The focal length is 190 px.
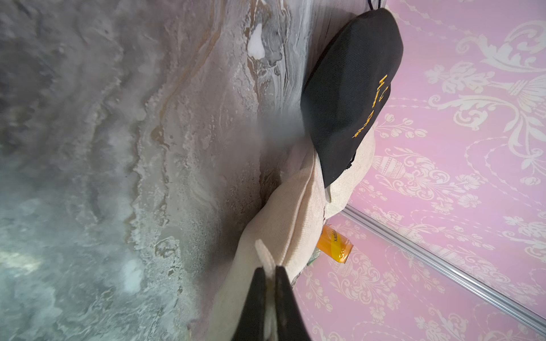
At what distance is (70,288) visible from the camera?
4.15 inches

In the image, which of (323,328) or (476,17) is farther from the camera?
(323,328)

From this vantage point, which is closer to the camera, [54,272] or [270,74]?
[54,272]

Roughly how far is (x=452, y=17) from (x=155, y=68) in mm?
451

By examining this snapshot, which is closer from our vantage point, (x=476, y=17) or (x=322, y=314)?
(x=476, y=17)

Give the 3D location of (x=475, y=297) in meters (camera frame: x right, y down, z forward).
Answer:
(0.691, 0.412, 0.646)

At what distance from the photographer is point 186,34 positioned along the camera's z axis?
0.101 meters

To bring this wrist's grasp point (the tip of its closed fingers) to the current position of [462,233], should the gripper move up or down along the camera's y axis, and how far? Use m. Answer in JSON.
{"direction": "down", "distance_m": 0.132}

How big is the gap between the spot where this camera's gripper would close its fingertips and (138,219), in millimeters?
90

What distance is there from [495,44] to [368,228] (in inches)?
26.37

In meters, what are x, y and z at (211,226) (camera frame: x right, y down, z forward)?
(-0.057, 0.052, 0.182)

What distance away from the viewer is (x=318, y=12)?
183mm

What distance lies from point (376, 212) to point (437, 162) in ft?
1.125

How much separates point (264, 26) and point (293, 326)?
16.4cm

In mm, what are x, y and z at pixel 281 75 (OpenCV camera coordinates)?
(9, -79, 176)

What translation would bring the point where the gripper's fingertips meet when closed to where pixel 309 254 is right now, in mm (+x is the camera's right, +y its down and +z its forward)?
(31, 14, 58)

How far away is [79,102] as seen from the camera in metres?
0.079

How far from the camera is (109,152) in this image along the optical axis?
94 millimetres

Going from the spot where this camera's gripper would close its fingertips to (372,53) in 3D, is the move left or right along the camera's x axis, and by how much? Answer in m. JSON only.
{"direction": "right", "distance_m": 0.081}

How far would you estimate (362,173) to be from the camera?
41.4 centimetres

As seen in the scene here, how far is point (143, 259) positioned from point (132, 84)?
111 mm

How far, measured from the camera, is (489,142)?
386mm

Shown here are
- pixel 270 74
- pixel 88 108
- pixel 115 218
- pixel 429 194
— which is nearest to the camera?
pixel 88 108

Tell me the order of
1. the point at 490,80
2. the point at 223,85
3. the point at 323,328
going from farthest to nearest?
the point at 323,328 → the point at 490,80 → the point at 223,85

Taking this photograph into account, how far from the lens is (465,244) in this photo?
1.930 feet

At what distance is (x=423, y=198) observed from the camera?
57.8 centimetres

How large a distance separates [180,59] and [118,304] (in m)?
0.159
